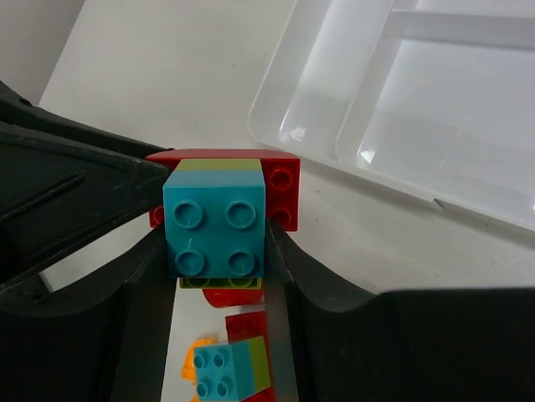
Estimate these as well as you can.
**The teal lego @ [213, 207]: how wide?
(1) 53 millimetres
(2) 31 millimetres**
2

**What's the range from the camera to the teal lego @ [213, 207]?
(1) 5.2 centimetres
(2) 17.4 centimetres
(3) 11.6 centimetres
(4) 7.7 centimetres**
3

